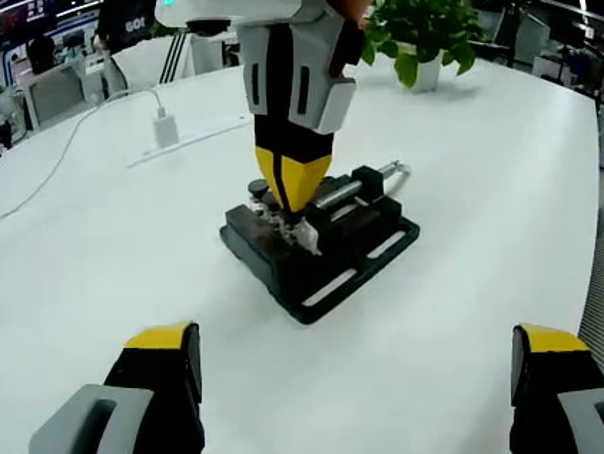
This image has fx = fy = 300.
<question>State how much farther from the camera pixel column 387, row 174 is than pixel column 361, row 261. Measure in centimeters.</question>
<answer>5.1 centimeters</answer>
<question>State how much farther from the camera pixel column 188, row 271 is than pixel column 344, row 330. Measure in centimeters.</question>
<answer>5.1 centimeters</answer>
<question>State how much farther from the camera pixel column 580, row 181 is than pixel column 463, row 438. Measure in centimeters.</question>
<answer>21.0 centimeters</answer>
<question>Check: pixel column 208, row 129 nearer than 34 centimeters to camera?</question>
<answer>No</answer>
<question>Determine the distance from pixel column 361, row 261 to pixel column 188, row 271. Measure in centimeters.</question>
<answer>15.5 centimeters</answer>
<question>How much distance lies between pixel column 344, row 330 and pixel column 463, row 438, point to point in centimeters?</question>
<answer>11.5 centimeters</answer>
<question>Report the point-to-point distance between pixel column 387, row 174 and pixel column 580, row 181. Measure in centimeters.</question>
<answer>37.5 centimeters</answer>
